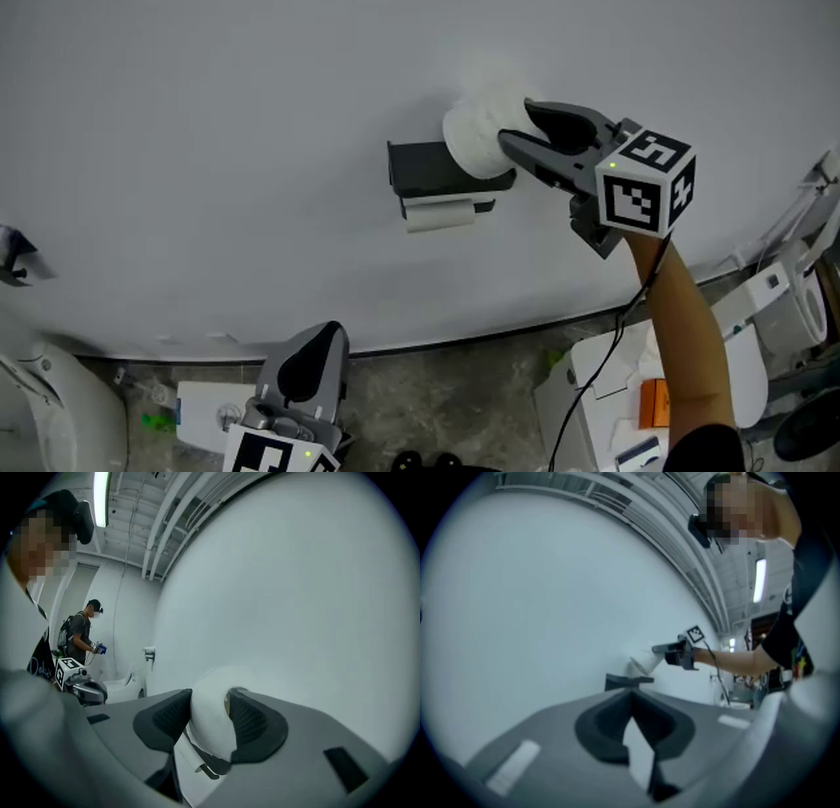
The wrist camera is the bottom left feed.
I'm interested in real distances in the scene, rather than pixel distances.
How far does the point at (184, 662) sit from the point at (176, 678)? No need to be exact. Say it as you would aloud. Twelve centimetres.
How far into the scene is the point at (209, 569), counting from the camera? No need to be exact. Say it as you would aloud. Forty-two centimetres.
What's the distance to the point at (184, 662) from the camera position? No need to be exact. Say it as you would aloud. Forty-three centimetres.
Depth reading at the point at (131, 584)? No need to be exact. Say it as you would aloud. One hundred sixty-three centimetres.
